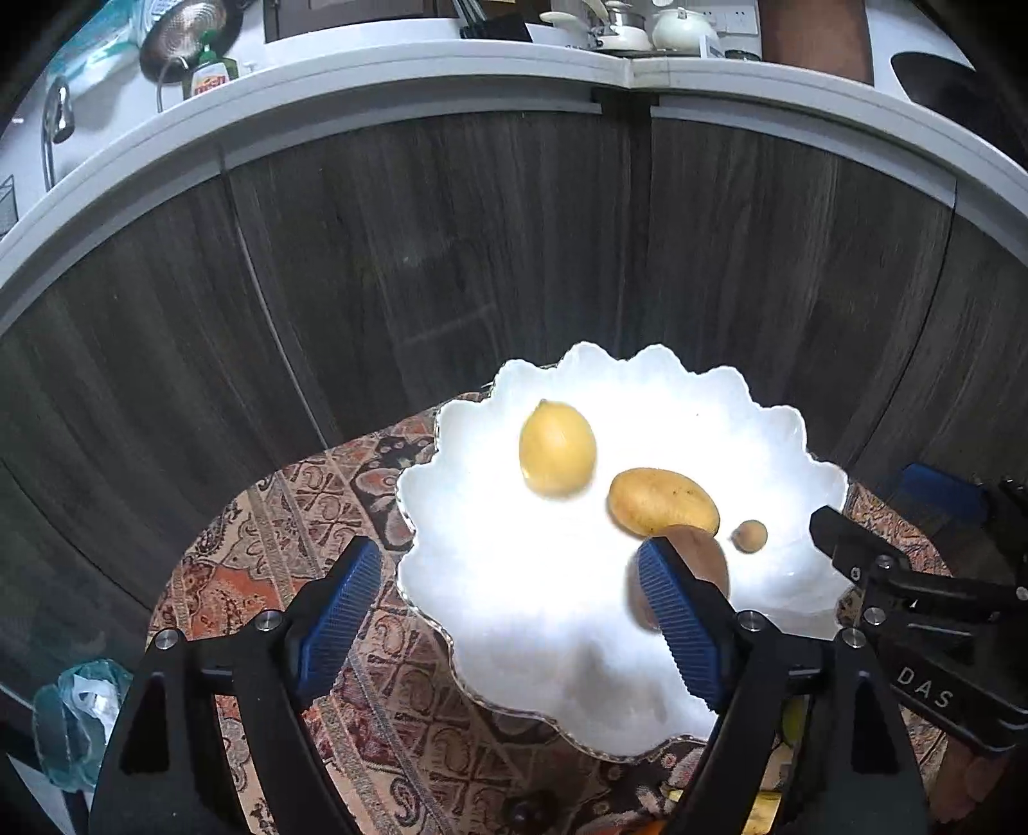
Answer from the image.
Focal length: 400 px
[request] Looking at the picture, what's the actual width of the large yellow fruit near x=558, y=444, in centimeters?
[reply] ~5.2 cm.
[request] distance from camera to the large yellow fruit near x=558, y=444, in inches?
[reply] ~10.1 in.
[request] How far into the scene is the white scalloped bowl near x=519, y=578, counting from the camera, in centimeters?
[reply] ~23.3 cm.
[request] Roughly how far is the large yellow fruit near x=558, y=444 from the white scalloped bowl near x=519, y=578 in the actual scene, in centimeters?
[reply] ~8.9 cm.
